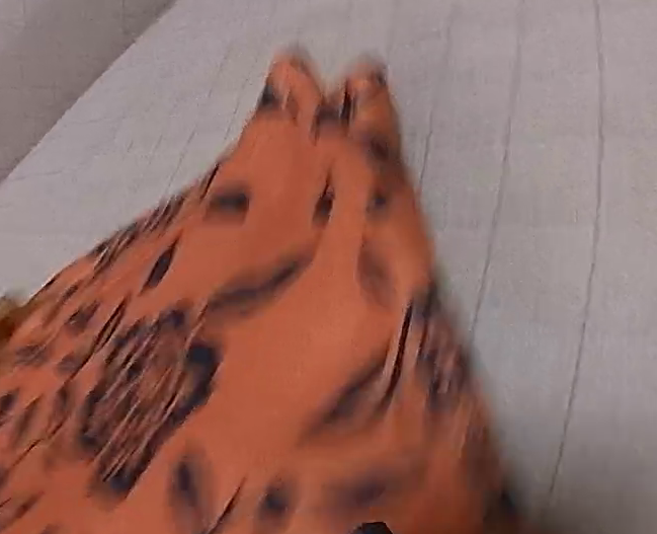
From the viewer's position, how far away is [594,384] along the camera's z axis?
0.458 feet

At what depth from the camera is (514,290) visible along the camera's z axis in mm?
169

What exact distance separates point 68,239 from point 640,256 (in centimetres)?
34.1

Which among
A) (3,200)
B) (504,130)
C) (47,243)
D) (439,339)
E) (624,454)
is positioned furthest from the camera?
(3,200)

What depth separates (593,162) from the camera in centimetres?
17.3

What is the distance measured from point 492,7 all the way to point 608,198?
117mm

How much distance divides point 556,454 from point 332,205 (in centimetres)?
11.6

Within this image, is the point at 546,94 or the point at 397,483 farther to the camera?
the point at 546,94

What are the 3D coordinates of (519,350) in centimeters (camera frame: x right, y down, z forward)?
(5.1, 2.0, 15.8)

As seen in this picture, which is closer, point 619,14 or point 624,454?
point 624,454

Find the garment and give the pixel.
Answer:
(225, 418)

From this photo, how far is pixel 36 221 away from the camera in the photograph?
0.448 meters

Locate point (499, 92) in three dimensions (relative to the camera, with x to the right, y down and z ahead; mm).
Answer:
(64, -62, 213)

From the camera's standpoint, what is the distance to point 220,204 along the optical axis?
0.257 meters

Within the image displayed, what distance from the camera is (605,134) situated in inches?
6.90

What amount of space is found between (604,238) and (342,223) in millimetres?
88

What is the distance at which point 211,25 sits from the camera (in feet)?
1.433

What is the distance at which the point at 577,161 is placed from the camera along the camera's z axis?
0.177 m
